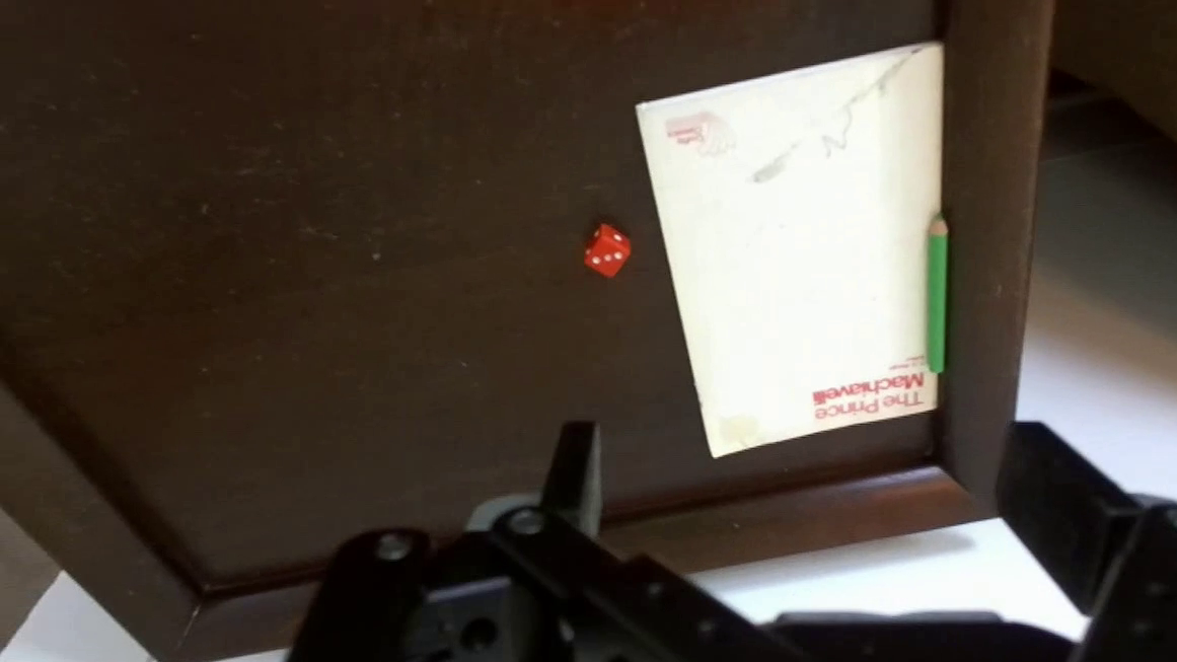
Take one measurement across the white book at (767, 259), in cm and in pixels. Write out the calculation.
True span ≈ 11.7 cm
Edge pixels: (673, 280), (927, 226)
Span in pixels = √((927 - 673)² + (280 - 226)²) = 260 px
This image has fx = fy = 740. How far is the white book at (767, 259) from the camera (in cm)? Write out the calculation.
Depth = focal length × true span / span in pixels = 740 × 11.7 / 260 = 33.3 cm
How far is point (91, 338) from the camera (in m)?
0.35
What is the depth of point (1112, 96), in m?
0.85
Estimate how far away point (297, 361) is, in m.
0.36
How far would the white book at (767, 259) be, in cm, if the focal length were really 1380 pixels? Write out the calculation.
Depth = focal length × true span / span in pixels = 1380 × 11.7 / 260 = 62.1 cm
